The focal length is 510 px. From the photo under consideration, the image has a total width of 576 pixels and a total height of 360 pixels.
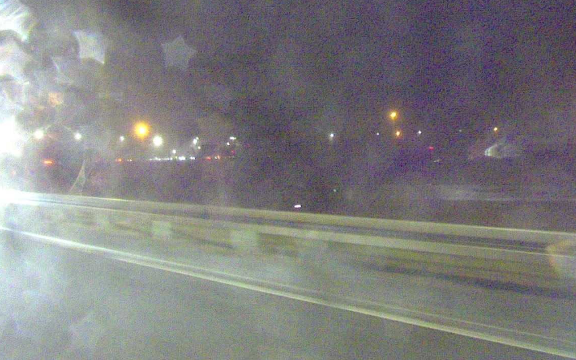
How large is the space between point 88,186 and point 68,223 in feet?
20.4

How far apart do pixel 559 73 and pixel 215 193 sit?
29.6ft

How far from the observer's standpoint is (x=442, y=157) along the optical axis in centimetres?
1175

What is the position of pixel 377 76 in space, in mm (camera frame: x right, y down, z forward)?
(2429, -2779, 14058)

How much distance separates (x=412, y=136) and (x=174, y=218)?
5.73m

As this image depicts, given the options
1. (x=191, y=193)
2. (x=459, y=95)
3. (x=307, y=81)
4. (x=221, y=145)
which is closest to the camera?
(x=459, y=95)

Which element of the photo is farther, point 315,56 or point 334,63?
point 315,56

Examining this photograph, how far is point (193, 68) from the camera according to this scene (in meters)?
20.4

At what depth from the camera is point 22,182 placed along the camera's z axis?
22606mm

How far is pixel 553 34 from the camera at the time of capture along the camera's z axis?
35.9 feet

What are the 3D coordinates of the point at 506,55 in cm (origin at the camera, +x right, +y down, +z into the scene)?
(516, -288, 1240)

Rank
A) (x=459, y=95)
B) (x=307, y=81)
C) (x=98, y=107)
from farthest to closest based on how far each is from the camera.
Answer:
(x=307, y=81) > (x=459, y=95) > (x=98, y=107)

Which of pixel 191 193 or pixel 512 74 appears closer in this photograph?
pixel 512 74

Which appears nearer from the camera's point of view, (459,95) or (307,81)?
(459,95)

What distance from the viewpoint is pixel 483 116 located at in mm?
12612

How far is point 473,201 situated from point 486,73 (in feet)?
16.8

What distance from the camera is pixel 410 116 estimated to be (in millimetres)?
13767

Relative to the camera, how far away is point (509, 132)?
11.6m

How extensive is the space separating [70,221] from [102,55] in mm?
4011

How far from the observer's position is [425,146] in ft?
37.3

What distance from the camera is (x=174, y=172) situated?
48.4 ft

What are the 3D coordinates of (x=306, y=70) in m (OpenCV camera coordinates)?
(0.47, -2.89, 13.68)

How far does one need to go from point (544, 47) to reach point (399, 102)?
12.2 ft
